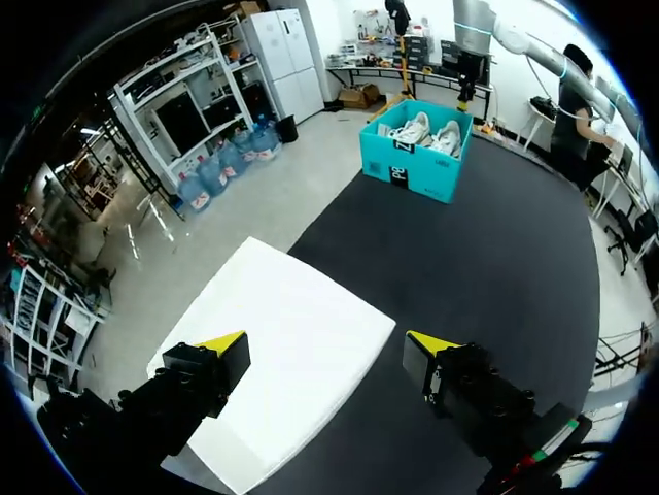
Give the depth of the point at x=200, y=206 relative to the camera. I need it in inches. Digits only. 79.0
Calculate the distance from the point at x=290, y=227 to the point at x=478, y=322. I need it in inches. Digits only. 57.8
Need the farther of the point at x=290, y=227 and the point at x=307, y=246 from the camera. point at x=290, y=227
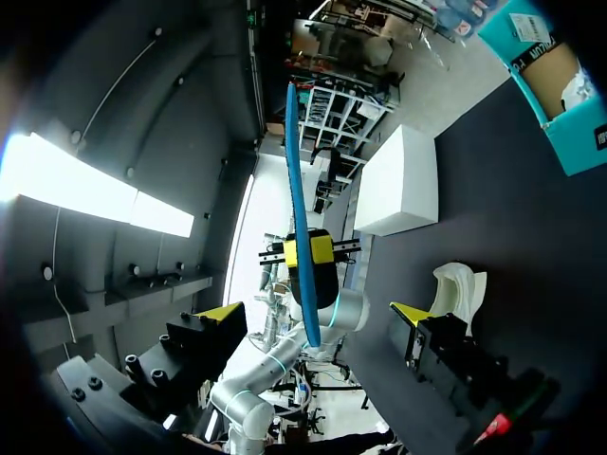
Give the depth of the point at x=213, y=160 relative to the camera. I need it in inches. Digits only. 156.8
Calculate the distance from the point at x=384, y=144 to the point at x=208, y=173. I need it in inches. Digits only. 172.7
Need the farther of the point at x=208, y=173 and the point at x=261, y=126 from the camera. point at x=261, y=126
